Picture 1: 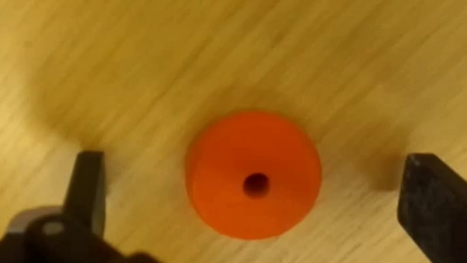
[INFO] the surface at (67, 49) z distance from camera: 14.6 cm
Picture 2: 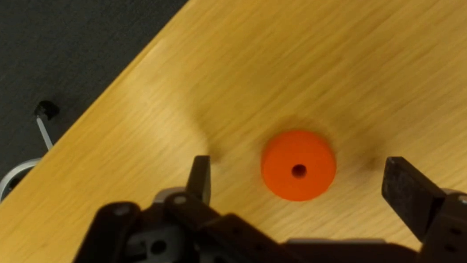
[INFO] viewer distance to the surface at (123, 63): 119.5 cm
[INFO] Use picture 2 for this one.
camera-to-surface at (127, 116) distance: 16.8 cm
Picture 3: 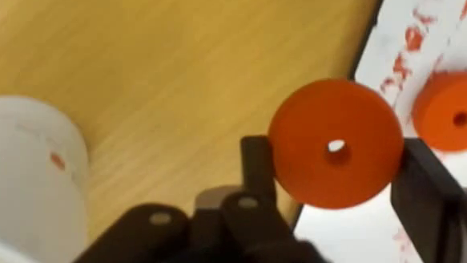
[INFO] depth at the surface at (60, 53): 23.7 cm
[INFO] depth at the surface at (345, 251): 29.6 cm
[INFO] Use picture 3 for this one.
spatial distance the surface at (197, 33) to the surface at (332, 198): 10.4 cm
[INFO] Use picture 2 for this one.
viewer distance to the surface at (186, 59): 15.5 cm
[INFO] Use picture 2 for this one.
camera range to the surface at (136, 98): 16.4 cm
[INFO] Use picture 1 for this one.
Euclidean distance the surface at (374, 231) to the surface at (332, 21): 6.8 cm
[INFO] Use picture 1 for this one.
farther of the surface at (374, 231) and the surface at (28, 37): The surface at (374, 231)
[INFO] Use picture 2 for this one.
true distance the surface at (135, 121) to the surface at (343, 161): 11.0 cm
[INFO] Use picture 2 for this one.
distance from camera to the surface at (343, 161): 16.9 cm
